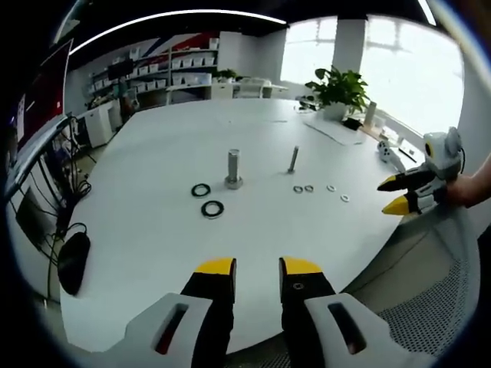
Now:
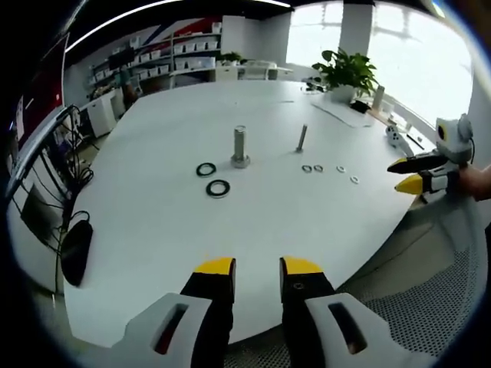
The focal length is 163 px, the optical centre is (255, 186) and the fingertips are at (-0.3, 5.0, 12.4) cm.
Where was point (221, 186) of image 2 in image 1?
[215, 207]
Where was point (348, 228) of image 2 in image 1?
[339, 245]
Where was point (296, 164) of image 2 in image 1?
[288, 185]
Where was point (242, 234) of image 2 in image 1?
[237, 252]
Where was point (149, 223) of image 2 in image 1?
[145, 239]
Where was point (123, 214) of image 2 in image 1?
[120, 228]
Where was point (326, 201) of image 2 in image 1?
[317, 220]
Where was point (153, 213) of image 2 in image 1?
[150, 230]
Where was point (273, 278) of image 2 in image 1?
[270, 290]
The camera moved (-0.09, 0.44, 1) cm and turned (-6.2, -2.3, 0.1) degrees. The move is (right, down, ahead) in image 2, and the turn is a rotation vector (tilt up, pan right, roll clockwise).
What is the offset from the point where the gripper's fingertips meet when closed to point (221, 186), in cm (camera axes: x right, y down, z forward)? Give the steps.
In image 1: (215, 207)
Lens distortion: small
With the camera's turn undone = (215, 207) rotated by (6.2, 2.3, -0.1) degrees = (222, 189)
Disparity in y = 189 - 186 = 3 px, too small to triangulate
Estimated depth ≈ 24.2 cm
Right of the camera = (x - centre x) × depth / focal length = (221 - 255) × 24.2 / 163 = -5.0 cm
Down from the camera = (y - centre y) × depth / focal length = (186 - 186) × 24.2 / 163 = 0.0 cm
Offset = (right, down, depth) - fingertips = (-5.0, 0.0, 24.2) - (-0.3, 5.0, 12.4) = (-4.7, -5.0, 11.8) cm
Between the fingers? no
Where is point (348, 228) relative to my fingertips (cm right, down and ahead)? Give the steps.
In image 1: (339, 245)
Lens distortion: too large to triangulate
Estimated depth ≈ 20.0 cm
Right of the camera ≈ 13.4 cm
Down from the camera ≈ 6.1 cm
Offset = (right, down, depth) - fingertips = (13.4, 6.1, 20.0) - (-0.3, 5.0, 12.4) = (13.7, 1.1, 7.6) cm
Between the fingers? no
